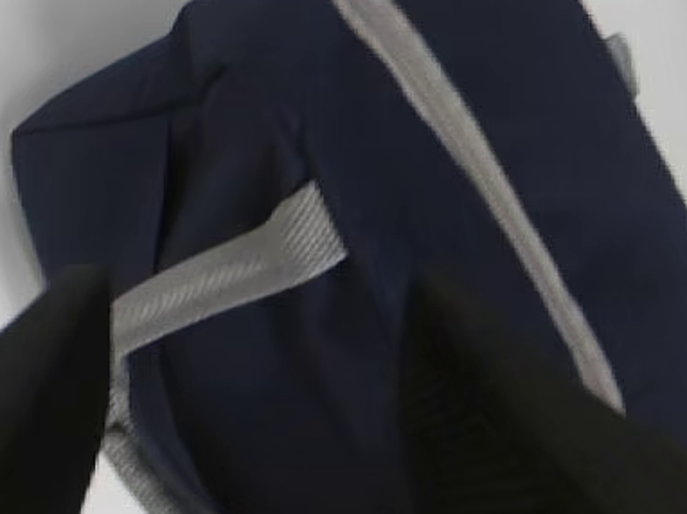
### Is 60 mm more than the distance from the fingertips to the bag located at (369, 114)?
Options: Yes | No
No

